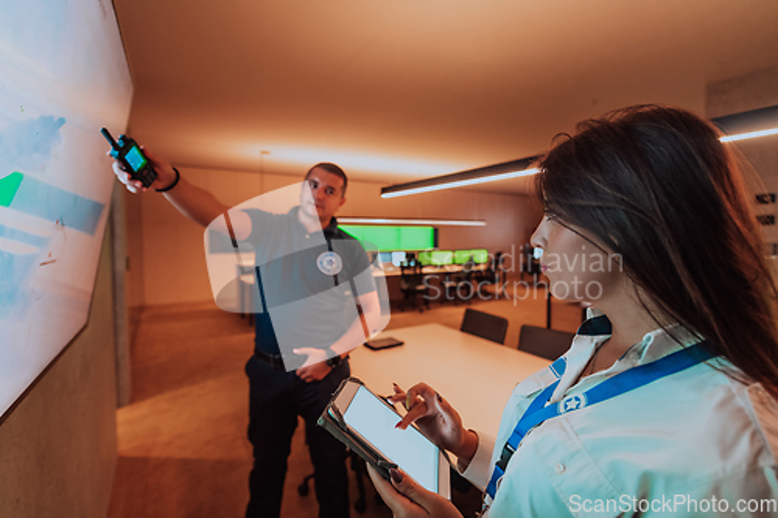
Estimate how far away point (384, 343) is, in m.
2.557
